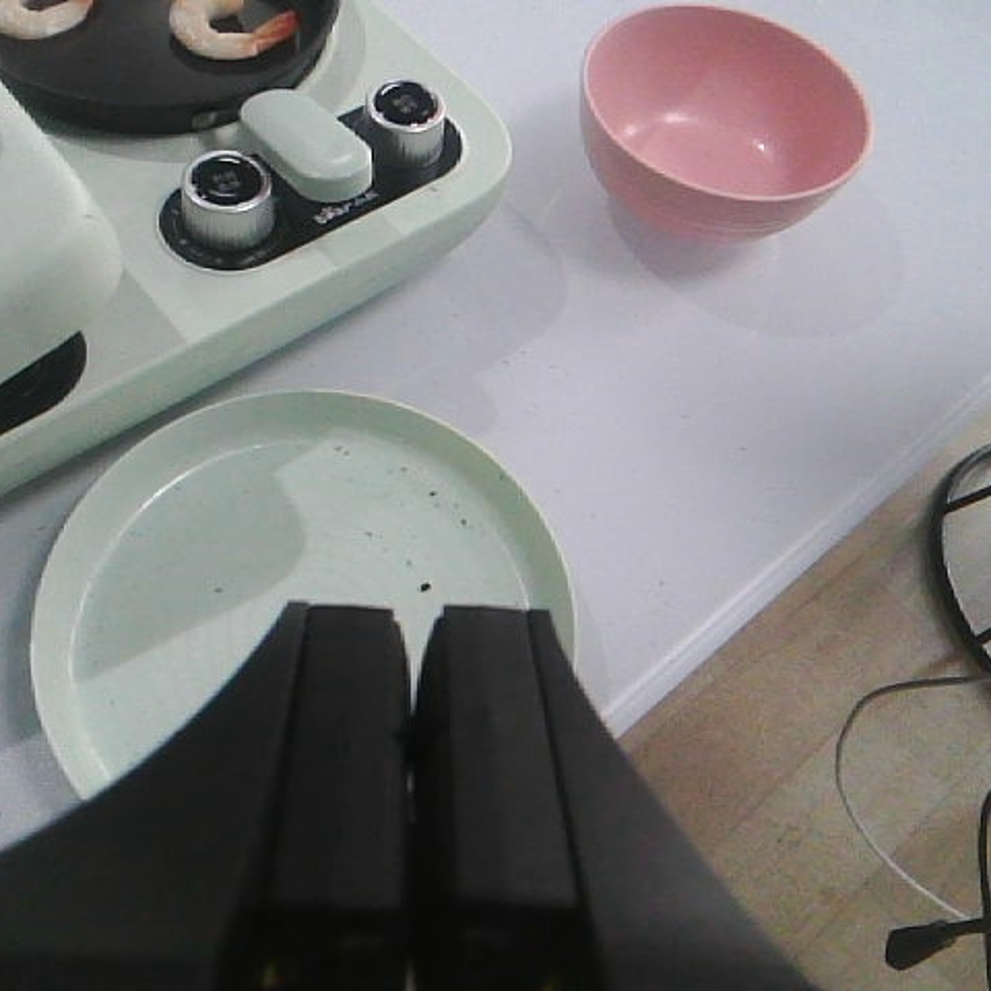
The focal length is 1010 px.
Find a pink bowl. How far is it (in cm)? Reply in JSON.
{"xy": [727, 124], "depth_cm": 52.5}
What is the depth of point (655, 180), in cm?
44.6
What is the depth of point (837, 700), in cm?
122.0
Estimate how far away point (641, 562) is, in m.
0.400
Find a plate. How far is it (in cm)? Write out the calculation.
Pixel: (267, 500)
Edge pixels: (31, 636), (520, 491)
Apparent size = sqrt((520 - 31)**2 + (636 - 491)**2) = 510 px
Physical size ~ 18.1 cm
Depth = focal length * physical size / apparent size = 1010 * 18.1 / 510 = 35.8 cm
